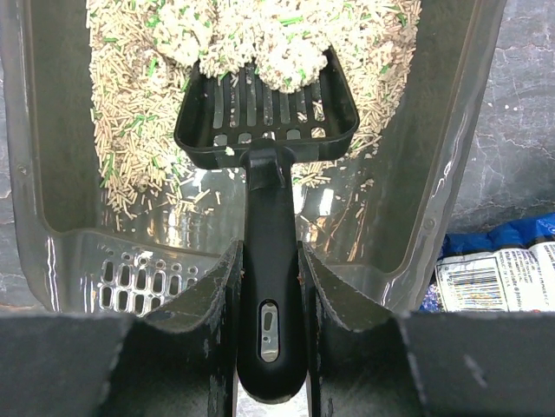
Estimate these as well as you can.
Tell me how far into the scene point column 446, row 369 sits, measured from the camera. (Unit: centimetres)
3.1
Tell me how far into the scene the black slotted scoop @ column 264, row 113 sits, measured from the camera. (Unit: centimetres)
21.4
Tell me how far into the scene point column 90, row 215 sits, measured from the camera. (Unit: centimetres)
25.1
